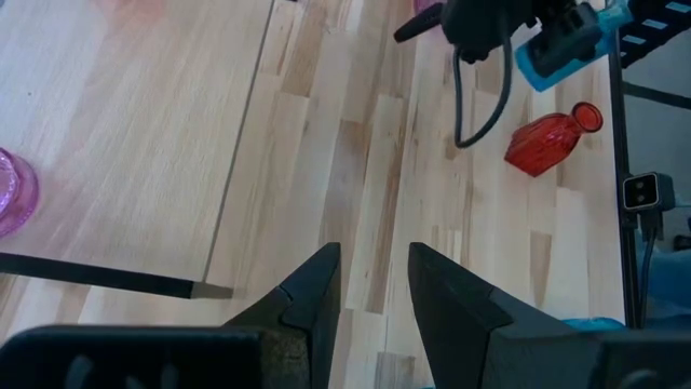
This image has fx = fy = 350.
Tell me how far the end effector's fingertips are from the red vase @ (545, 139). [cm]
approximately 40.0cm
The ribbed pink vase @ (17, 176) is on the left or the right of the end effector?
left
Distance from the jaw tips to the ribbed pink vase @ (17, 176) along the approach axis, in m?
approximately 0.119m
